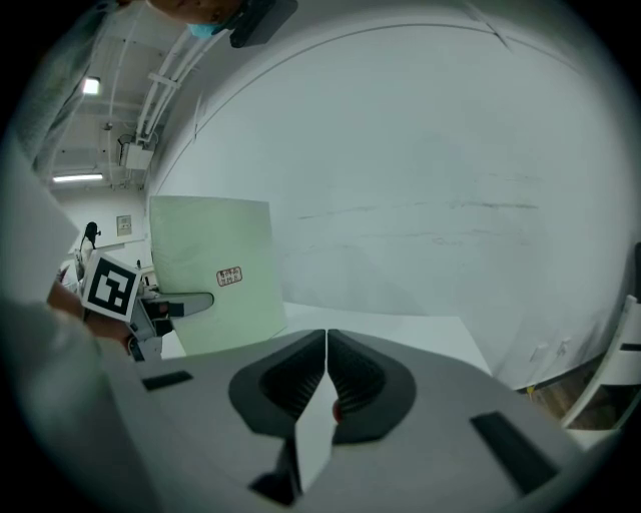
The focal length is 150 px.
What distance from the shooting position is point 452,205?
0.410m

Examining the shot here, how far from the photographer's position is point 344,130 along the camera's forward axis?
51.0 centimetres

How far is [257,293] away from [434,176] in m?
0.638

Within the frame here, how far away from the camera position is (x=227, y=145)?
0.801 metres

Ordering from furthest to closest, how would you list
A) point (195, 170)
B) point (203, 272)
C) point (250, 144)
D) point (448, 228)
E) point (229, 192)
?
1. point (195, 170)
2. point (229, 192)
3. point (250, 144)
4. point (448, 228)
5. point (203, 272)

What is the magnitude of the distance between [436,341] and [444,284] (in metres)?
0.276

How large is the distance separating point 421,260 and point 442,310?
0.215 metres

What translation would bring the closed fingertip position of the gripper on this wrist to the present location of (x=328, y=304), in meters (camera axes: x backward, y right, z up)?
(-0.554, 0.027, -0.165)

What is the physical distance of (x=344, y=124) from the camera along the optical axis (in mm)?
505

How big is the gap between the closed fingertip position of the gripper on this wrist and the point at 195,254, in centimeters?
22.8

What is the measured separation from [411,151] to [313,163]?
38.4cm

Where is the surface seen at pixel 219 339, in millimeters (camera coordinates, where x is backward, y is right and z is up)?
(-225, -189, -153)

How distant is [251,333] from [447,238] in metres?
0.635

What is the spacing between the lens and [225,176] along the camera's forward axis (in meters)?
0.839

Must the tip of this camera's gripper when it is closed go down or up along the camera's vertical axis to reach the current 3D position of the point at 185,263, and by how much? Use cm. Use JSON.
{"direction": "up", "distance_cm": 4.1}

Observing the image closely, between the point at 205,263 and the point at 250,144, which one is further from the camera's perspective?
the point at 250,144

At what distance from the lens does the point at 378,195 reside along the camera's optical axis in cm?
50.9

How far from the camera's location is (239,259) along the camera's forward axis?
0.898 feet

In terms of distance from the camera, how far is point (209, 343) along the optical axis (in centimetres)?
20.7

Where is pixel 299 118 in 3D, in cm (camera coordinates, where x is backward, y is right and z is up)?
(-57.3, -11.2, 65.1)

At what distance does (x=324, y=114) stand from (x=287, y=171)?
309mm

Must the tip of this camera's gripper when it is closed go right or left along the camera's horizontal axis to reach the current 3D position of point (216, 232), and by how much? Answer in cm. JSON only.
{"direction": "left", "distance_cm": 18.1}

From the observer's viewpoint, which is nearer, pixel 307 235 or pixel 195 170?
pixel 307 235

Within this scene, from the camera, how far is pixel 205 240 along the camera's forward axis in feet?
0.713

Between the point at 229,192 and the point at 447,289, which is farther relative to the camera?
the point at 229,192

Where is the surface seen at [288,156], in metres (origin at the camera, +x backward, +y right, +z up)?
(-0.628, -0.162, 0.462)

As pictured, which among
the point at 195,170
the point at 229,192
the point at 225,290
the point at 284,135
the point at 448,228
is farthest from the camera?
the point at 195,170
